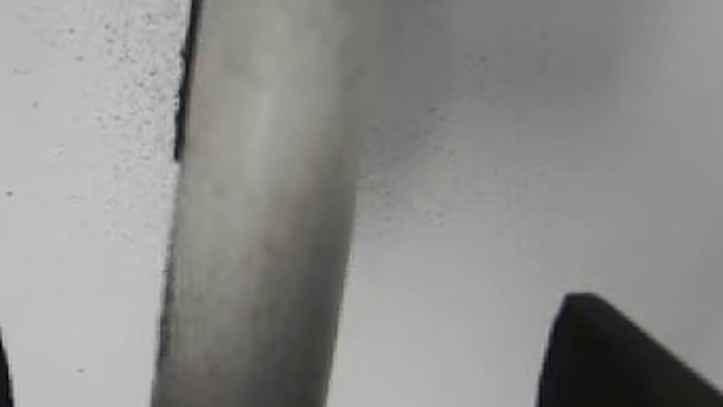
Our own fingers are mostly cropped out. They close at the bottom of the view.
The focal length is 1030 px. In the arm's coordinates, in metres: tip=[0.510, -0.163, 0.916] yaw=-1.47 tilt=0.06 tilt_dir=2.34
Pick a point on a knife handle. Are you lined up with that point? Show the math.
Knife handle: at (258, 190)
Going straight down, the gripper lands at: (283, 389)
Error right in the picture ~ -0.002 m
Error up in the picture ~ 0.030 m
Picture right, in the arm's axes = (cos(yaw), sin(yaw)) = (cos(-1.47), sin(-1.47)) = (0.101, -0.995)
Picture up, in the arm's axes = (-sin(yaw), cos(yaw)) = (0.995, 0.101)
Move = error right * picture right + error up * picture up = -0.002 * (0.101, -0.995) + 0.030 * (0.995, 0.101) = (0.030, 0.005) m
New position = tip + move = (0.510, -0.163) + (0.030, 0.005) = (0.540, -0.158) m
Length of the move = sqrt(0.030**2 + 0.005**2) = 0.030 m
Lined up (within 0.02 m)? 0.030 >= 0.02, so no
